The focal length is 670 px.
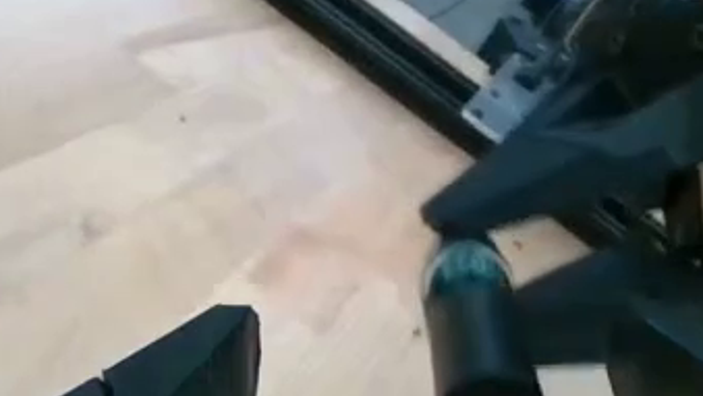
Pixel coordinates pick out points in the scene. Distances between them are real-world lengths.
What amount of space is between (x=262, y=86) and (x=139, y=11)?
0.275ft

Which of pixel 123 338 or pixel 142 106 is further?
pixel 142 106

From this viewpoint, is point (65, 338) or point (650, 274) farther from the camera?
point (65, 338)

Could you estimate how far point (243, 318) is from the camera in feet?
0.31

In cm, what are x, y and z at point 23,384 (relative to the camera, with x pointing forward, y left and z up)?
(21.2, 10.3, -5.9)

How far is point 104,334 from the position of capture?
0.24 m

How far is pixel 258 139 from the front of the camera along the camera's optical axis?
0.36m

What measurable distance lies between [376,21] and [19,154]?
30.9 centimetres

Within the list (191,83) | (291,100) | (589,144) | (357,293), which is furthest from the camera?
(291,100)

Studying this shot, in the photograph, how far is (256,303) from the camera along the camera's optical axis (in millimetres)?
281

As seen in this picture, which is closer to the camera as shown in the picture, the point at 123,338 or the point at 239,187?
the point at 123,338

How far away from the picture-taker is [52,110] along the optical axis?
1.004 ft

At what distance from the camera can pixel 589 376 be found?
35.7 cm

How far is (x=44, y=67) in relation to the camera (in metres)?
0.32

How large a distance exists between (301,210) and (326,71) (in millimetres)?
152

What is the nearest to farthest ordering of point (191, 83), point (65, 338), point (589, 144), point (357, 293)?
1. point (589, 144)
2. point (65, 338)
3. point (357, 293)
4. point (191, 83)

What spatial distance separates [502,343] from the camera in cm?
10.4

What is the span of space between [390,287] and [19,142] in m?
0.18

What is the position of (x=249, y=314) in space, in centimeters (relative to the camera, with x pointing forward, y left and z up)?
(9.8, 1.5, -1.7)

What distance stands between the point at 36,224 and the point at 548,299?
19.8cm

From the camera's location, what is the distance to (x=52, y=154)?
28.6 cm

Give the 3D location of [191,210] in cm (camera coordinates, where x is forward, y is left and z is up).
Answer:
(30.3, 7.1, -0.6)

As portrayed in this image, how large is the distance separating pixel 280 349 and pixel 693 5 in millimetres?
193
